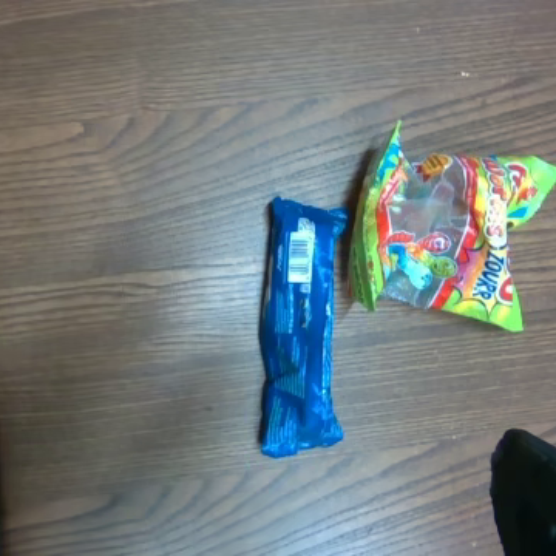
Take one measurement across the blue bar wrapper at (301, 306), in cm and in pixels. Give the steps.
True span ≈ 18.0 cm
Endpoints: (299, 449), (304, 206)
Span in pixels = √((304 - 299)² + (449 - 206)²) = 243 px
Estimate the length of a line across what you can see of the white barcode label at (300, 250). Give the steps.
True span ≈ 3.9 cm
Endpoints: (298, 281), (302, 229)
Span in pixels = √((302 - 298)² + (281 - 229)²) = 52 px
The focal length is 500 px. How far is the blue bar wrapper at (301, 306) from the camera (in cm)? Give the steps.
Distance from the camera = focal length × true span / span in pixels = 500 × 18.0 / 243 = 37.0 cm
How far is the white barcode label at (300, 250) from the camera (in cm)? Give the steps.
Distance from the camera = focal length × true span / span in pixels = 500 × 3.9 / 52 = 37.5 cm
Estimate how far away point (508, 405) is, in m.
0.398
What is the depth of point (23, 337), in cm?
38.1
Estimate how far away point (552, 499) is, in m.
0.077
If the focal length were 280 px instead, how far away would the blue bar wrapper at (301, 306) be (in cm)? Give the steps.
Distance from the camera = focal length × true span / span in pixels = 280 × 18.0 / 243 = 20.7 cm
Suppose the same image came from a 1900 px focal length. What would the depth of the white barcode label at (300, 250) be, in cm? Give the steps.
Distance from the camera = focal length × true span / span in pixels = 1900 × 3.9 / 52 = 142.5 cm
